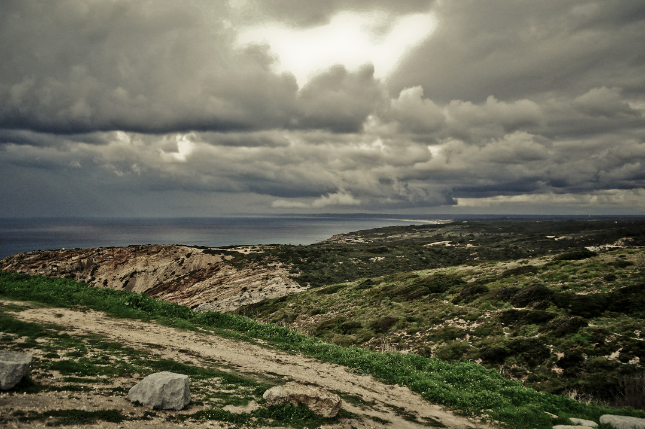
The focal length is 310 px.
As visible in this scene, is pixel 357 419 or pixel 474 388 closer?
pixel 357 419

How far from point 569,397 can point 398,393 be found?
376 inches

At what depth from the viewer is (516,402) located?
15992mm

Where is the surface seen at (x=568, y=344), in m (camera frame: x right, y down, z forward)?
(19.70, 10.53, 24.87)

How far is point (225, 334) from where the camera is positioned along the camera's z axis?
23034 millimetres

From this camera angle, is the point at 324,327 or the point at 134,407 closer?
the point at 134,407

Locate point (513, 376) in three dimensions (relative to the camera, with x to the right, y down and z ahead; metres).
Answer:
(14.13, 12.05, 22.93)

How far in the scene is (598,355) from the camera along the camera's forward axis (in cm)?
2314

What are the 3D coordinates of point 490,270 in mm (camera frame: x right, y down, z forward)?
(25949, 8833, 48175)

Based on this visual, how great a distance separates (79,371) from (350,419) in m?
11.2

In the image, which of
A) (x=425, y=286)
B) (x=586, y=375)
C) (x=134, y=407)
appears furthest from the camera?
(x=425, y=286)

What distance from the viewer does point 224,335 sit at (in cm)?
2283

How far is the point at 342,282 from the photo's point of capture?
6947cm

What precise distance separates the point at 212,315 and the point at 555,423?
23085 millimetres

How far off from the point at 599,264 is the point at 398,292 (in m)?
25.4

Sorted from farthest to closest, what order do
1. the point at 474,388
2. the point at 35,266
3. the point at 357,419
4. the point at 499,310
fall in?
the point at 35,266 → the point at 499,310 → the point at 474,388 → the point at 357,419

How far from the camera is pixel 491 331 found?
29804mm

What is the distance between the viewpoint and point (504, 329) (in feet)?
97.2

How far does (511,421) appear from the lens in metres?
14.2

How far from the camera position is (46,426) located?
8.68 meters

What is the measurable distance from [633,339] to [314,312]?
3372 cm

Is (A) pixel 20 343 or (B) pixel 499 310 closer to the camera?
(A) pixel 20 343

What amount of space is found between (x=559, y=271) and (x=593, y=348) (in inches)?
738
